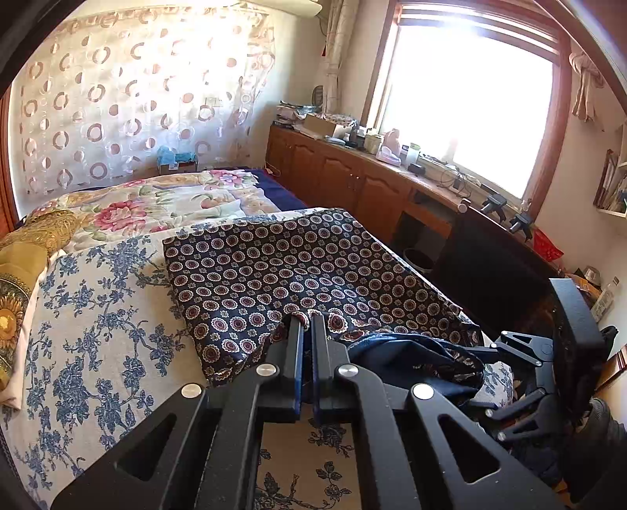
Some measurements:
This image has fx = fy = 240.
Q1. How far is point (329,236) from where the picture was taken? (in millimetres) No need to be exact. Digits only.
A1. 324

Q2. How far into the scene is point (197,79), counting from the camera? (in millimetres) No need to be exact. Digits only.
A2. 1272

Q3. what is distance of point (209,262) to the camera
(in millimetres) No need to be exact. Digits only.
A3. 258

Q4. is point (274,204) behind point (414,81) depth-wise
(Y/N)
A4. N

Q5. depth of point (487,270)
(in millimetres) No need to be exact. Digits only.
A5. 631

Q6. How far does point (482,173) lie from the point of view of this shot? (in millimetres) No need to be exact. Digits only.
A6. 1185

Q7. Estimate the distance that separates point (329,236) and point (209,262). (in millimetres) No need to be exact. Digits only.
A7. 159

